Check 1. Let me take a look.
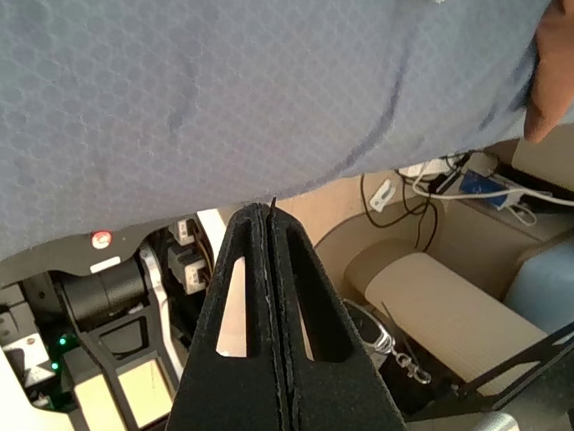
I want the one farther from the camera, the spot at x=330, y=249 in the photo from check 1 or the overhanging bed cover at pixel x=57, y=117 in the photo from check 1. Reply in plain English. That's the spot at x=330, y=249 in the photo from check 1.
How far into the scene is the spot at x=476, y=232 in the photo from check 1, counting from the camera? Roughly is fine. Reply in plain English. That's 1.51 m.
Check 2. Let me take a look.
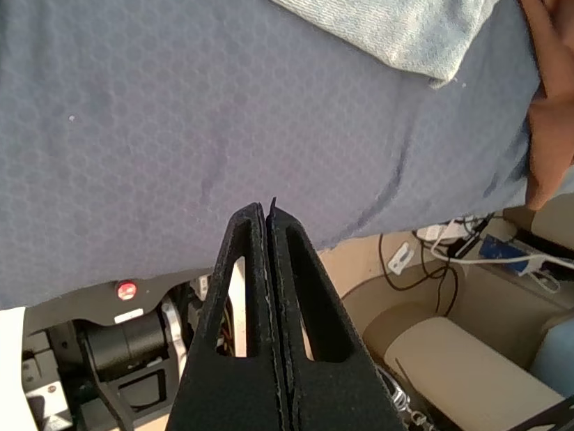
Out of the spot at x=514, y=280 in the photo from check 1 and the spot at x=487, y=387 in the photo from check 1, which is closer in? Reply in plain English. The spot at x=487, y=387 in the photo from check 1, it seems.
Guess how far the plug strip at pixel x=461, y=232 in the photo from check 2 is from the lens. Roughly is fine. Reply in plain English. About 1.51 m from the camera.
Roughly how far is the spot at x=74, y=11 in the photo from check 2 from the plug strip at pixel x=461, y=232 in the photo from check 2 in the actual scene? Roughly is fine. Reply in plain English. 1.49 m or so.
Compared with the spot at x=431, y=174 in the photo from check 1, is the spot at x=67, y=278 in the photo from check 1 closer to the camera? yes
